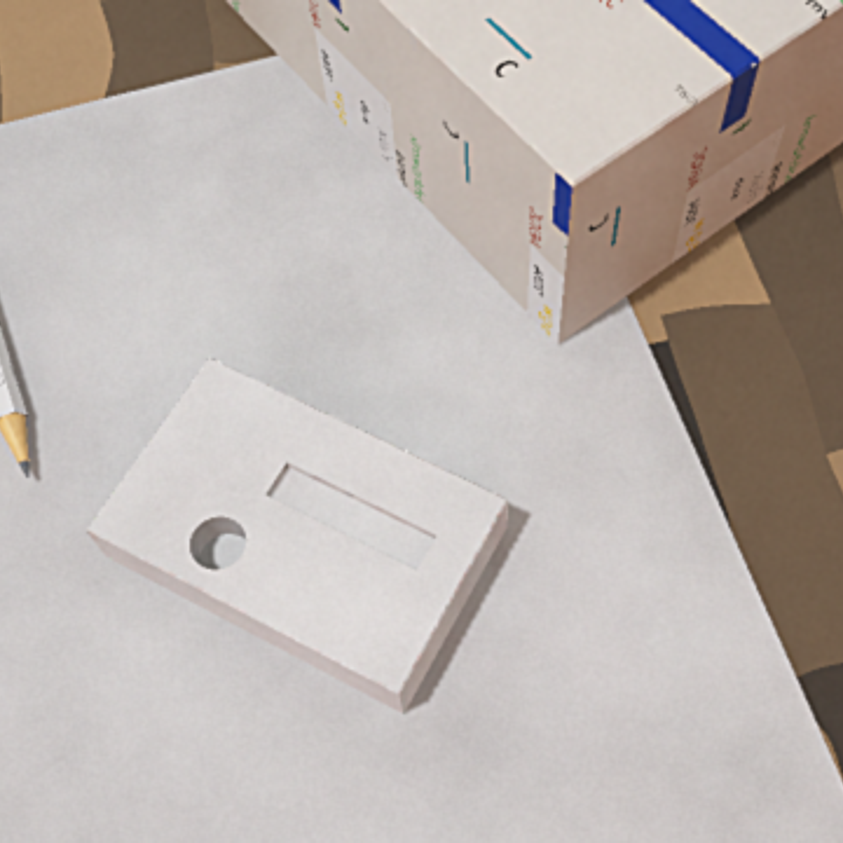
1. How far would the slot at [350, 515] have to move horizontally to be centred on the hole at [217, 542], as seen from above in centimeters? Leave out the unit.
3
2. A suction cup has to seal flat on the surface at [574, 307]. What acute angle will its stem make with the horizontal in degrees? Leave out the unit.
0
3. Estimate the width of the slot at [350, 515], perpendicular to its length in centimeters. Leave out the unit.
1
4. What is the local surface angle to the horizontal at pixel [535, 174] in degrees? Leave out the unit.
90
